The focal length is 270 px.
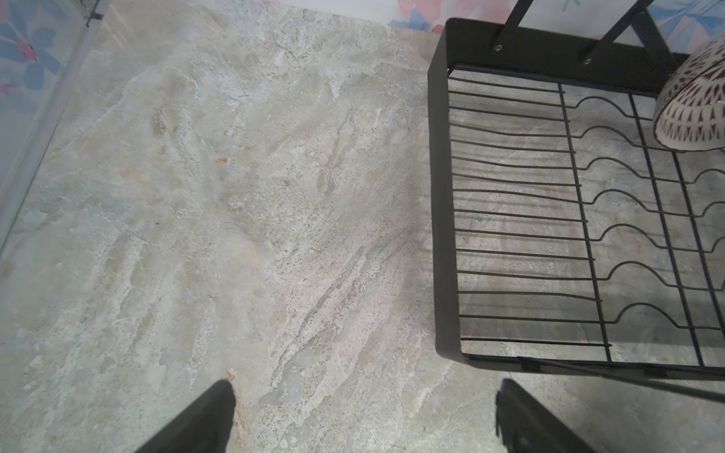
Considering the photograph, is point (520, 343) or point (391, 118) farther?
point (391, 118)

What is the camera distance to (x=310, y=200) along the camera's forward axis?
0.259 m

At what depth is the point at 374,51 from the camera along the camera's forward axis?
31.6 centimetres

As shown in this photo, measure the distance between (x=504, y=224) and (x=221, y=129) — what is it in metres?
0.294

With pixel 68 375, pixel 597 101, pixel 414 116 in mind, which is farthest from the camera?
pixel 597 101

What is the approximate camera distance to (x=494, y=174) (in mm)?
286

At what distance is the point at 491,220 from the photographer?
27.1cm

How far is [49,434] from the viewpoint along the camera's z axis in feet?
0.626

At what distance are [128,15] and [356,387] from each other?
41.6cm

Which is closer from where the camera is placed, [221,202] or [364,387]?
[364,387]

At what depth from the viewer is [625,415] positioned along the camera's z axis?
23.3 centimetres

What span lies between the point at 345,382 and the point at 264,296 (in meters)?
0.096

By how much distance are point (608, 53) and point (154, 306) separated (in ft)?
1.529

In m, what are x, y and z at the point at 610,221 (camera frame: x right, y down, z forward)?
(0.261, -0.004, 0.281)

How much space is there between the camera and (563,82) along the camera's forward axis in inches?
11.85

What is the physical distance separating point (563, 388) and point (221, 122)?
0.394 metres

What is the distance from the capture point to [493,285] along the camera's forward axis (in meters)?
0.253

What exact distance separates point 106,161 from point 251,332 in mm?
198

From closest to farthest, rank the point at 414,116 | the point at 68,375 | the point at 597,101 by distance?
the point at 68,375 < the point at 414,116 < the point at 597,101

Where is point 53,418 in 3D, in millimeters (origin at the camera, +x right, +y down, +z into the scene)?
(-224, 130, 194)

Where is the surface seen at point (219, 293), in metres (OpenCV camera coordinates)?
(-0.120, 0.053, 0.228)

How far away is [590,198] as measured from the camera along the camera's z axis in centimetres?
28.7

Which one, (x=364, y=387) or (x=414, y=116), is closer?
(x=364, y=387)
